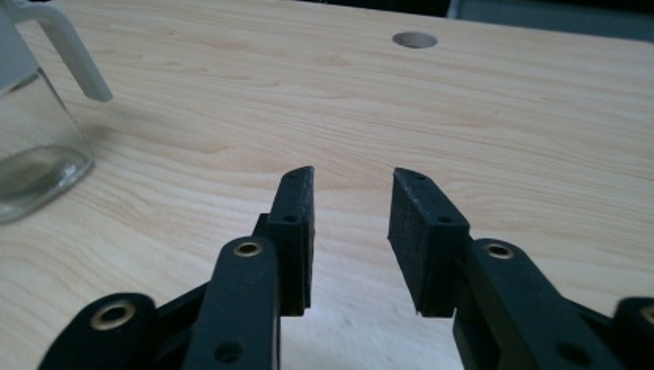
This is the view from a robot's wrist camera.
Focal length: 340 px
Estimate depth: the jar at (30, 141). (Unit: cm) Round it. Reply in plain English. The jar at (30, 141) has a depth from the camera of 19 cm.
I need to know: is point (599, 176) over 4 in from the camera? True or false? true
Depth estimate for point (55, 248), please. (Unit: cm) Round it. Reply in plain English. The camera sees point (55, 248) at a depth of 18 cm.
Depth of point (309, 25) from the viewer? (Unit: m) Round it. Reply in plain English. The distance between the lens and point (309, 25) is 0.42 m.
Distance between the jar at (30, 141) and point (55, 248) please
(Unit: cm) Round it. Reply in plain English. A string stretched from the jar at (30, 141) to point (55, 248) would measure 6 cm.
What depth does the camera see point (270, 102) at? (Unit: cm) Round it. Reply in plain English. The z-distance from the camera to point (270, 102) is 29 cm.
